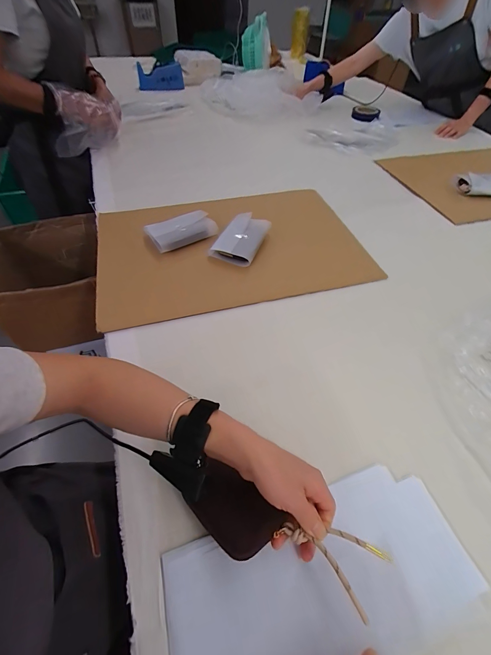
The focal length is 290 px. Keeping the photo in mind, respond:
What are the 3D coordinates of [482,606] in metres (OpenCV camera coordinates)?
(0.239, 0.281, 0.296)

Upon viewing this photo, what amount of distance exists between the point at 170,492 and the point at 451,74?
156.7 centimetres

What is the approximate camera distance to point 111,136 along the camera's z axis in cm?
90.9

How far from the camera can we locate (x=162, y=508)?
0.35 meters

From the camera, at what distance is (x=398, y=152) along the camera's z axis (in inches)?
38.59

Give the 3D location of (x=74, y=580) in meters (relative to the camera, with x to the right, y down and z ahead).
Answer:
(-0.196, 0.290, 0.337)

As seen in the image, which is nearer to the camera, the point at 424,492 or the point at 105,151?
the point at 424,492

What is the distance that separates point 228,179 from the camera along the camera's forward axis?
963 mm

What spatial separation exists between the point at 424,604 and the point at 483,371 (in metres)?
0.34

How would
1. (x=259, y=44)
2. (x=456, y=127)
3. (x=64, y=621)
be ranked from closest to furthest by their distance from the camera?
(x=64, y=621) → (x=456, y=127) → (x=259, y=44)

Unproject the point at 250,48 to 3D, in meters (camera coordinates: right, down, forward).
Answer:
(0.024, -1.409, 1.489)

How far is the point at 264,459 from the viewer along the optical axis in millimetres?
298

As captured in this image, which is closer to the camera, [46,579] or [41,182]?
[46,579]

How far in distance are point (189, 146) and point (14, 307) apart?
752 mm

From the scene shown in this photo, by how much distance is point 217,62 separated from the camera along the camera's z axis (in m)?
1.33

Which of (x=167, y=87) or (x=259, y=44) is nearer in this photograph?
(x=167, y=87)

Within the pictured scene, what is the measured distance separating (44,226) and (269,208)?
0.67 m

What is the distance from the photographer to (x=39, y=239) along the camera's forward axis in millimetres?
883

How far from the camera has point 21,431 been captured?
474 millimetres

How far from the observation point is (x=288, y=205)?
717 millimetres

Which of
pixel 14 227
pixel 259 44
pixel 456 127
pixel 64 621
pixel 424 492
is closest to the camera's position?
pixel 64 621

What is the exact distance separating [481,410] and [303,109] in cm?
112.3

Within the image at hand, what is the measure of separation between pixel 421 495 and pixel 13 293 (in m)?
0.88
